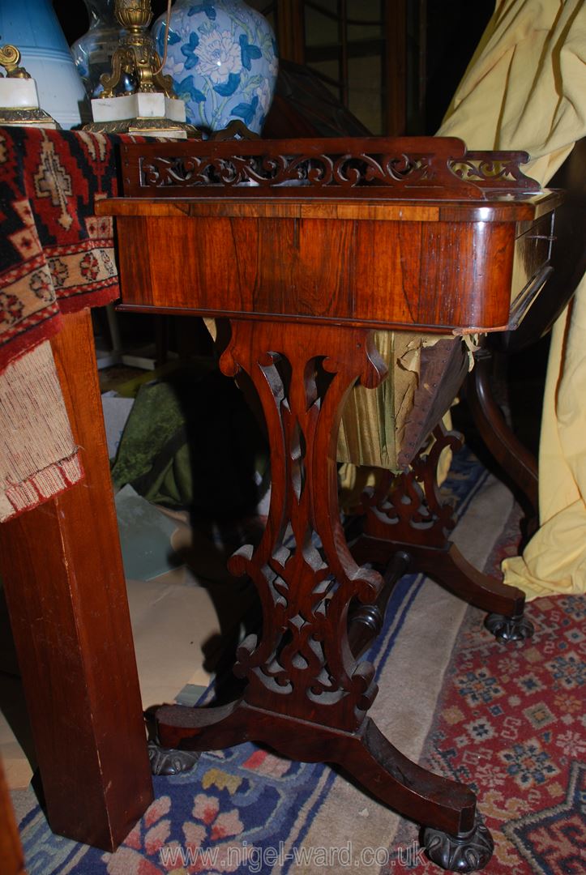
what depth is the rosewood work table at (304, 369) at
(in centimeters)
Approx. 106.3 cm.
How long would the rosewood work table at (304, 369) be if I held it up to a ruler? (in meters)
Approx. 0.760 m.
